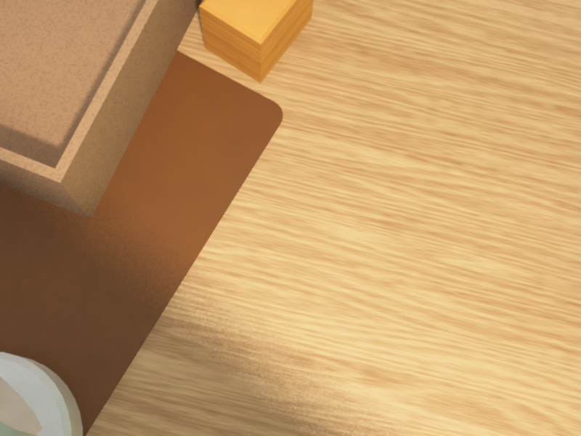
Looking at this photo, what's the depth of the spot at pixel x=312, y=8?
0.510 metres
What is the true 3D distance from the spot at pixel x=82, y=86 to the spot at pixel x=312, y=8?
0.187 metres
depth of the spot at pixel x=391, y=434
0.433 metres
Estimate the depth separation of the spot at pixel x=72, y=120 relative to the spot at pixel x=74, y=165.
0.080 metres
Need depth of the spot at pixel x=516, y=159 from the camera.
0.497 metres
